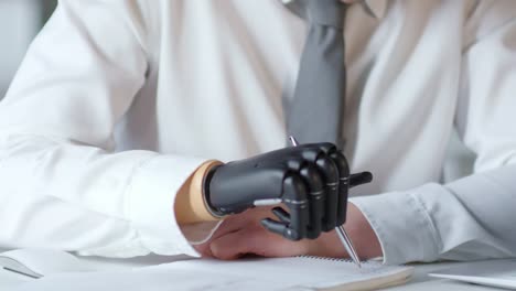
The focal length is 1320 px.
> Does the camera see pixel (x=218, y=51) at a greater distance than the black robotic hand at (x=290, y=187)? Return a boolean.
True
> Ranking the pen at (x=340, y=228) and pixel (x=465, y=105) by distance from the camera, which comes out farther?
Pixel (x=465, y=105)
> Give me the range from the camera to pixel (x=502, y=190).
~1.483 meters
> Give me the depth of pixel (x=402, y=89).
~1.665 meters
